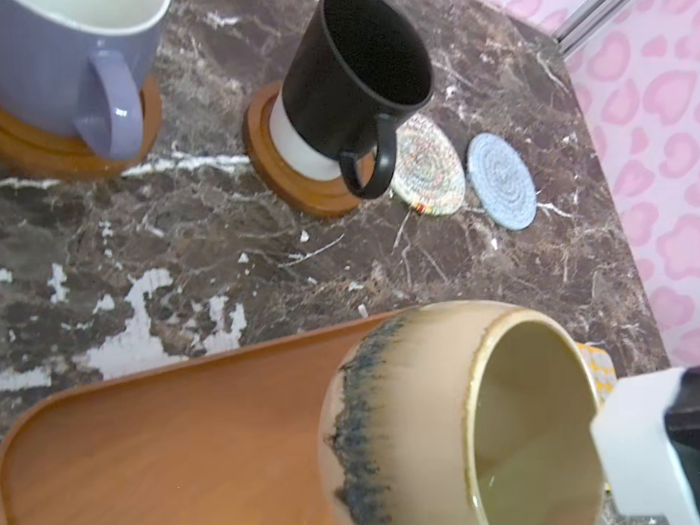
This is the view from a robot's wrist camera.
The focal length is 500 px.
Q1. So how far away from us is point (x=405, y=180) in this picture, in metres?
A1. Depth: 0.458m.

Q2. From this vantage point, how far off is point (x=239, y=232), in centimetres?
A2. Looks like 35.8cm.

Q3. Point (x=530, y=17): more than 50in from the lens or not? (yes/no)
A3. No.

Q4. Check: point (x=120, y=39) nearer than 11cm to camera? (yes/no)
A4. No.

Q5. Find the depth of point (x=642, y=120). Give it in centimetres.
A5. Roughly 73.2cm.

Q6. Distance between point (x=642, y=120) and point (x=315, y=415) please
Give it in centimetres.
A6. The distance is about 68.6cm.

